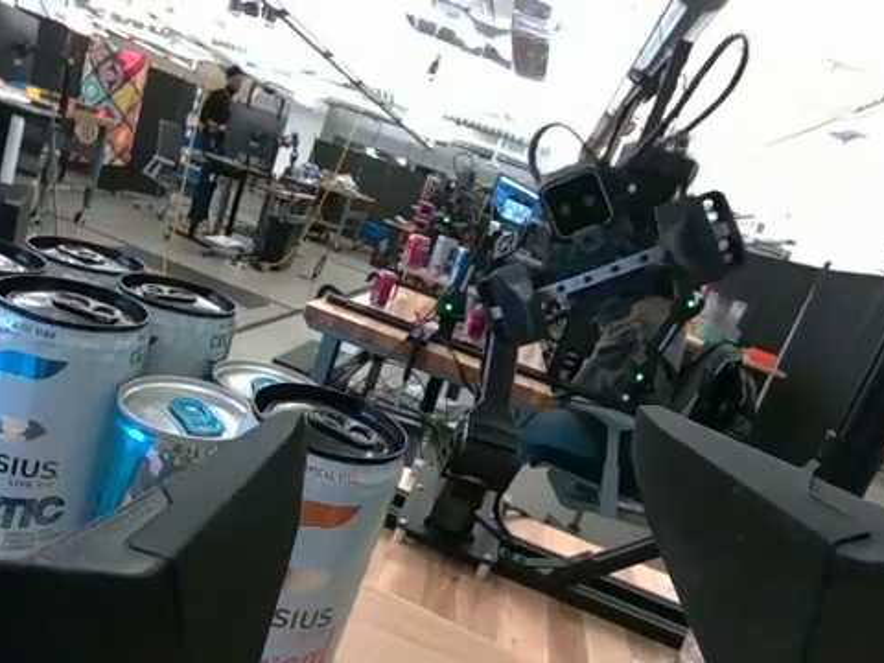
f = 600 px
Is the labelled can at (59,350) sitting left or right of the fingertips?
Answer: Going by the photo, left.
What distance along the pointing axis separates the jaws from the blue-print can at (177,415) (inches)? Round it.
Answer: 4 inches from the fingertips.
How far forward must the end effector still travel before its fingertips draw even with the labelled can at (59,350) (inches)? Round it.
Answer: 4 inches along the approach axis.
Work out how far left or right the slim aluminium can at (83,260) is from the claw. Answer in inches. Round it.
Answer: Estimate: 7 inches left.
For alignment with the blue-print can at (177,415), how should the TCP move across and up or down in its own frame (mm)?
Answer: The gripper should go 95 millimeters left and 44 millimeters down.
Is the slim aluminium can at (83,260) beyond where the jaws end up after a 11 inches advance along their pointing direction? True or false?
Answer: False
